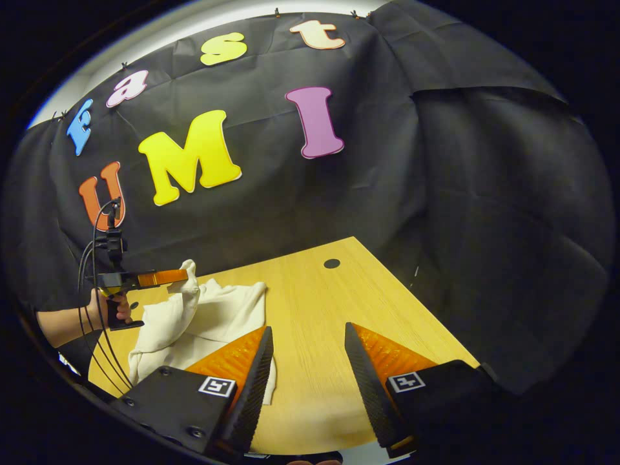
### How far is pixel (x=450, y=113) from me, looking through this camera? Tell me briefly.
Approximately 47.3 centimetres.

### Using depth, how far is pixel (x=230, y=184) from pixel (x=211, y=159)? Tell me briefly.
Roughly 12.3 centimetres.

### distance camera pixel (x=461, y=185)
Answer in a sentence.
It's 55.7 centimetres away.

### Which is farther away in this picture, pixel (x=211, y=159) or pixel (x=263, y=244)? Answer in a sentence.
Pixel (x=263, y=244) is the more distant one.

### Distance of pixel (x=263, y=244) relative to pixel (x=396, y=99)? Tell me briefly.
Estimated: 86.2 centimetres.

